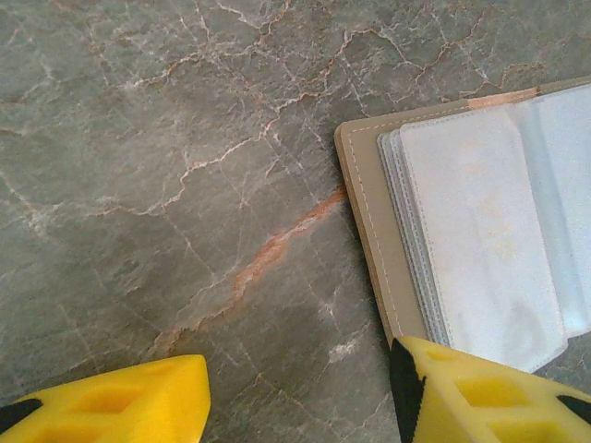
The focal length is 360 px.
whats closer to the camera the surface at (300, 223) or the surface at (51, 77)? the surface at (51, 77)
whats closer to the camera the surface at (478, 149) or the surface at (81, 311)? the surface at (81, 311)
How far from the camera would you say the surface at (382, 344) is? 11.7 centimeters
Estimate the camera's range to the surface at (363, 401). 11.3 centimeters
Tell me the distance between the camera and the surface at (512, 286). 12.5 centimeters
